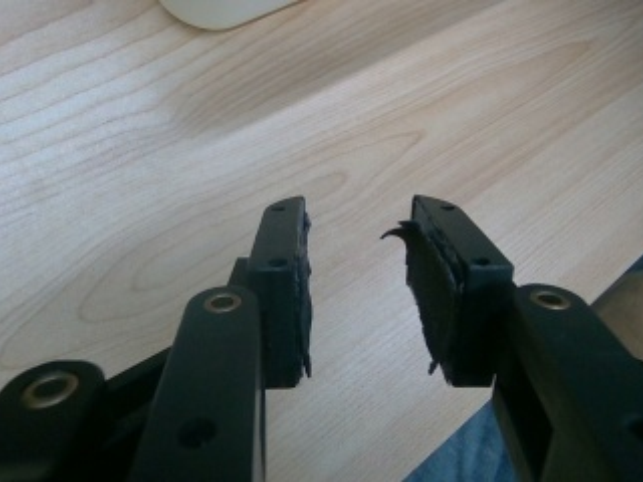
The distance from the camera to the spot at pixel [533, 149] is 0.239 meters.
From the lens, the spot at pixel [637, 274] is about 0.290 meters away.
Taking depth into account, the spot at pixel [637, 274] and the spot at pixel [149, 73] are 0.320 meters apart.
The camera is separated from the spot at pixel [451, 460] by 0.276 meters.
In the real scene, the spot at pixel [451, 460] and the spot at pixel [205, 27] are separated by 0.283 meters, point to point.
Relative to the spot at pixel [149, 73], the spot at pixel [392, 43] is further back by 0.038 meters.
